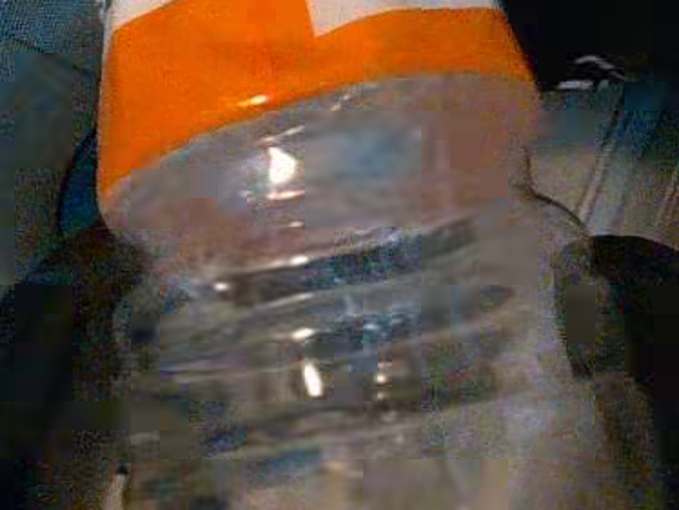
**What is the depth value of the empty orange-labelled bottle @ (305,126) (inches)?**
Approximately 2.8 in

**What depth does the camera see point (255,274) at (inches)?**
Approximately 3.1 in

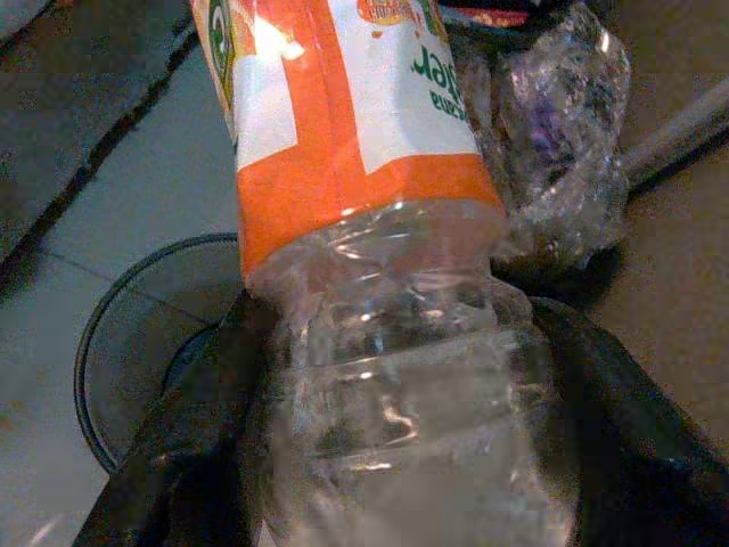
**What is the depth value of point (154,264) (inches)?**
Approximately 16.5 in

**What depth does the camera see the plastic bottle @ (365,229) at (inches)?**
Approximately 2.9 in

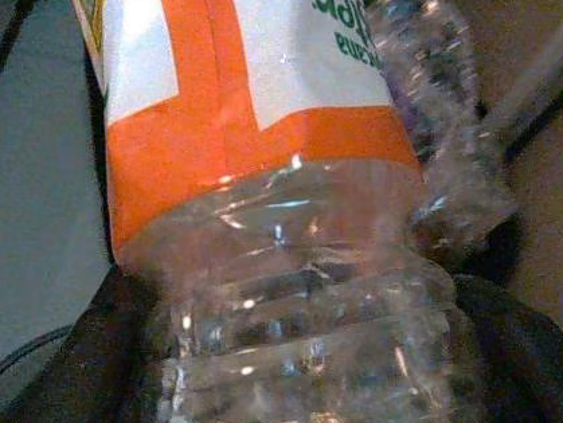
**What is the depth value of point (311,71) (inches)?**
Approximately 3.1 in

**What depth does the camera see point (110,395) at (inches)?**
Approximately 2.5 in

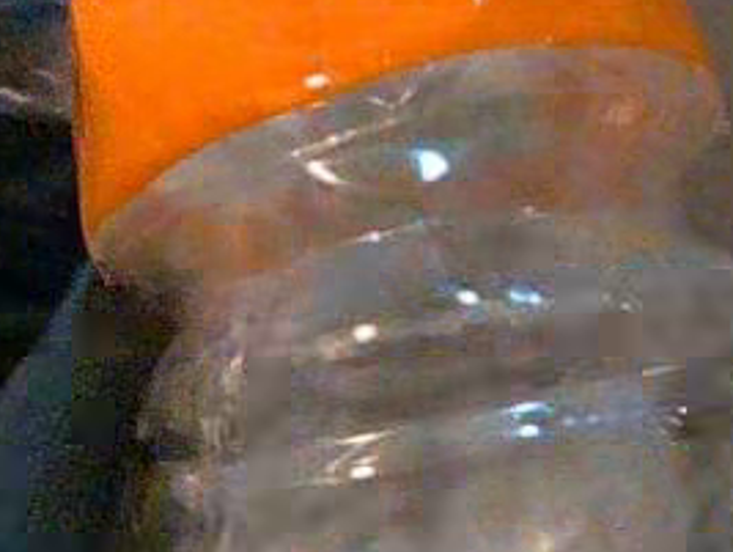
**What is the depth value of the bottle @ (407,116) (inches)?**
Approximately 2.8 in

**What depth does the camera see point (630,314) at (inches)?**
Approximately 2.9 in

